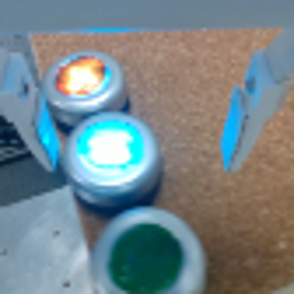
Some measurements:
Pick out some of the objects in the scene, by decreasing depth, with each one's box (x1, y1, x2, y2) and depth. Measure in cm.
- perforated metal plate: [0, 189, 94, 294], 70.9 cm
- round silver button light: [42, 49, 126, 126], 28.8 cm
- round silver button light: [63, 112, 161, 206], 24.7 cm
- round silver button light: [91, 206, 206, 294], 21.7 cm

